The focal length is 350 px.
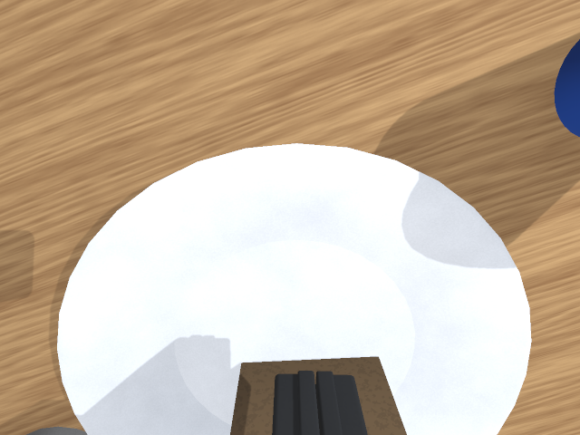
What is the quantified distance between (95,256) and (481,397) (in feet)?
0.648

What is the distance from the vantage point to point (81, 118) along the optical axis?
0.151 meters

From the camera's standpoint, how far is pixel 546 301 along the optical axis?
18.5 cm

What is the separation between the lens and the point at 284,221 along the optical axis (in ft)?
0.523

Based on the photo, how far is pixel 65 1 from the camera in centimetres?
13.7

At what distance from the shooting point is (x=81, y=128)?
153 mm

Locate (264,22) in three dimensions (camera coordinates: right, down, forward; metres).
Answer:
(-0.010, -0.077, 0.140)

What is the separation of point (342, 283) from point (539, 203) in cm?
10.0

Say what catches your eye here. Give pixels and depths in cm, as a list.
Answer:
- plate [292, 294]: 17.6 cm

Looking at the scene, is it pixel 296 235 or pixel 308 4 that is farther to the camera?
pixel 296 235

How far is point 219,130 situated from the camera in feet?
0.505

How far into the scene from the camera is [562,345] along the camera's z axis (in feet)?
0.638

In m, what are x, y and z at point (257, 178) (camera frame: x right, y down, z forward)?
(-0.013, -0.015, 0.142)

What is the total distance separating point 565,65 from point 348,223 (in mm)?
109

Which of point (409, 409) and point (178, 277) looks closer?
point (178, 277)

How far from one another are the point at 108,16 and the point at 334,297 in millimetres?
156

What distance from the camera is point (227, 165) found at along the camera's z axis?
136 mm

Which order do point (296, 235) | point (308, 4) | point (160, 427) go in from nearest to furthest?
point (308, 4) < point (296, 235) < point (160, 427)
